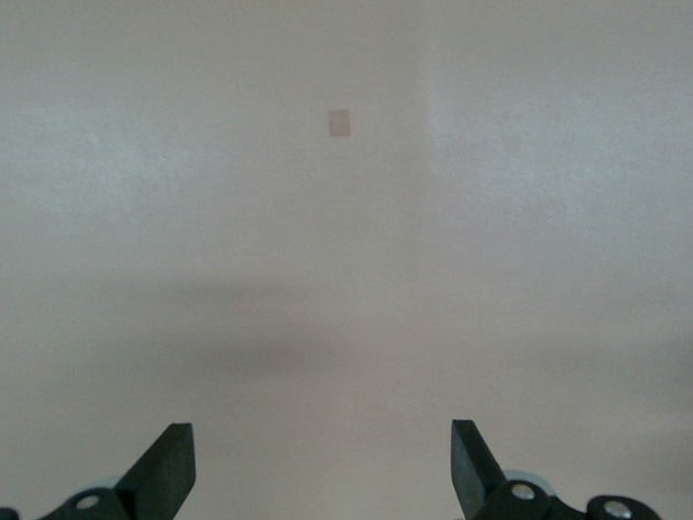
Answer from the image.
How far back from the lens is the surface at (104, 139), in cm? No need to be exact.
52 cm

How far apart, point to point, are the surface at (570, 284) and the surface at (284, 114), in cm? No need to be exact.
38 cm

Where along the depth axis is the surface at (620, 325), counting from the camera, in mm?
494 mm

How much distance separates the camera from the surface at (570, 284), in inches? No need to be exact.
19 in

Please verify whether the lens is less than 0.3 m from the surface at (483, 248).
nope

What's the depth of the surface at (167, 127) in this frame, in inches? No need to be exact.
20 in

